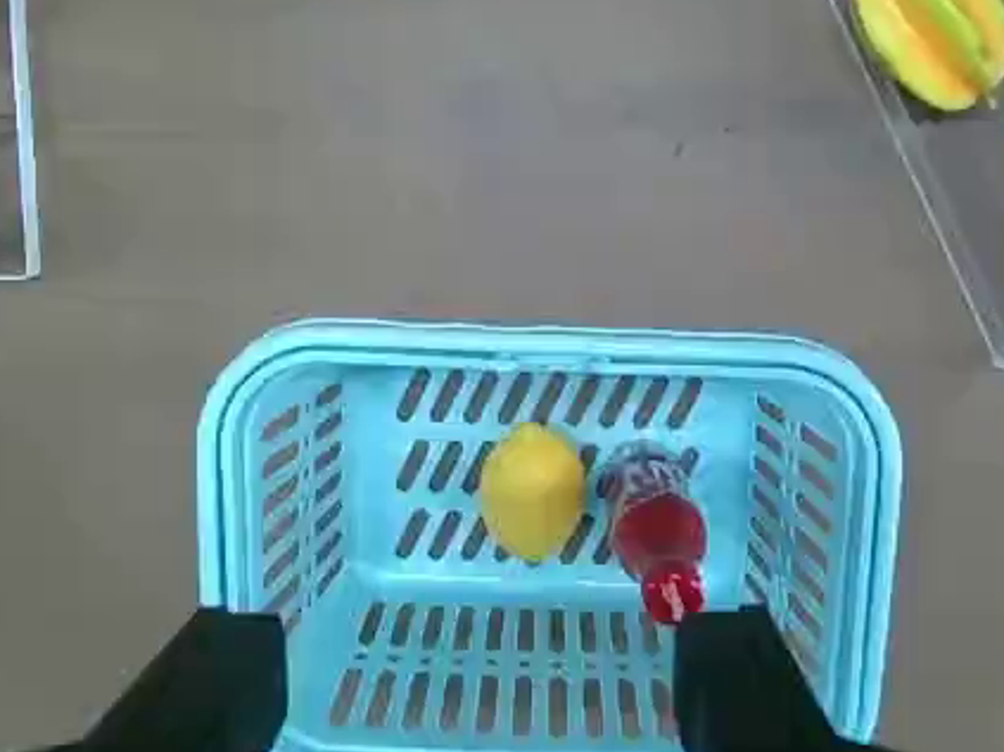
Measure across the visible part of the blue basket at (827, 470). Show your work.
Real size ≈ 32.2 cm
Edge pixels: (198, 556), (896, 581)
Size in the image = sqrt((896 - 198)^2 + (581 - 556)^2) = 698 px
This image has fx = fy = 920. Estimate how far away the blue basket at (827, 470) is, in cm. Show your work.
Depth = focal length * real size / size in the image = 920 * 32.2 / 698 = 42.4 cm
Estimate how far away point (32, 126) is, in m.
0.570
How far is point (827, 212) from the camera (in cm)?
57.5
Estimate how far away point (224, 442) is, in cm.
41.6
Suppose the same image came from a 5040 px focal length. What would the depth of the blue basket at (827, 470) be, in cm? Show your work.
Depth = focal length * real size / size in the image = 5040 * 32.2 / 698 = 232.5 cm
